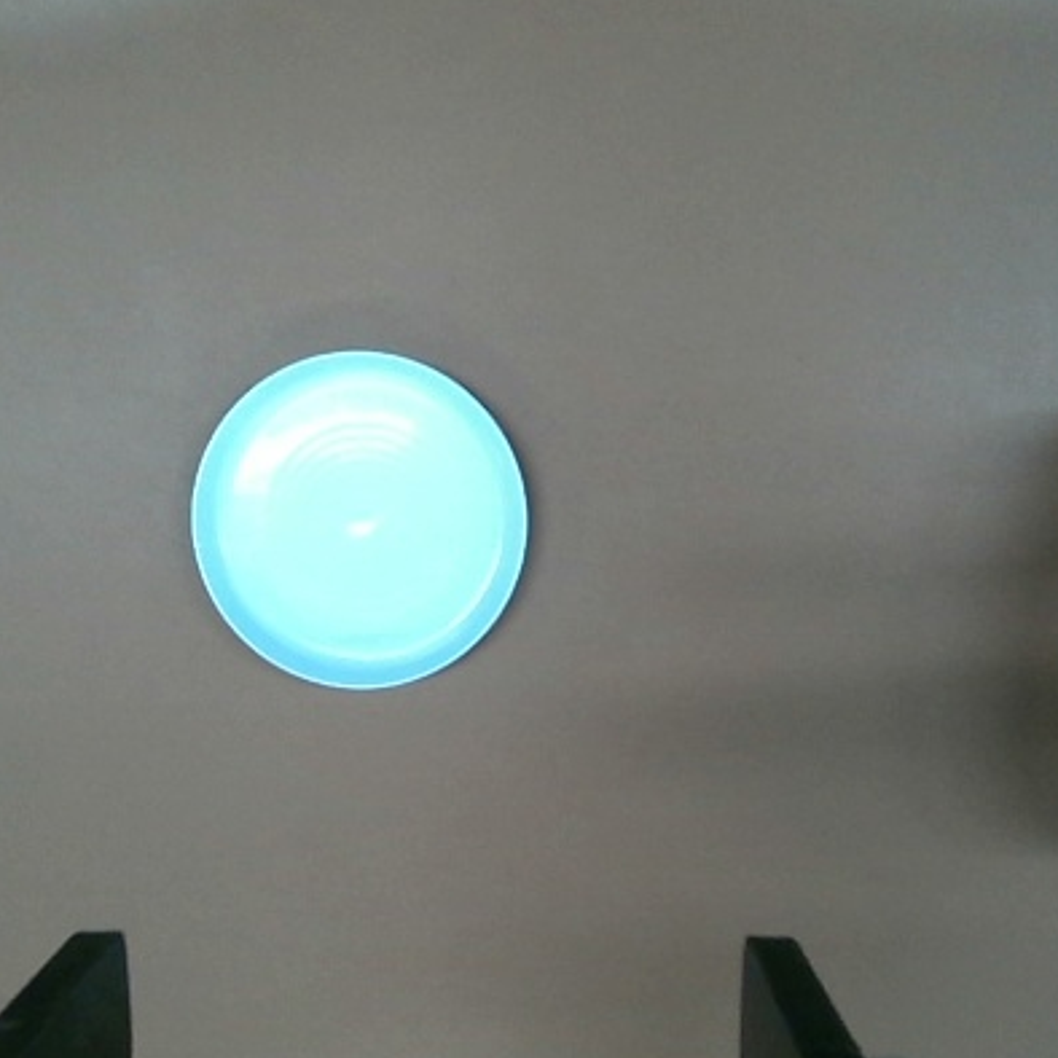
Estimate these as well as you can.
- 20 in: is the light blue plate wider than that? Return a boolean.
- false
- What's the camera's distance to the light blue plate? Use a full sentence.
- The distance between the lens and the light blue plate is 22.9 in.
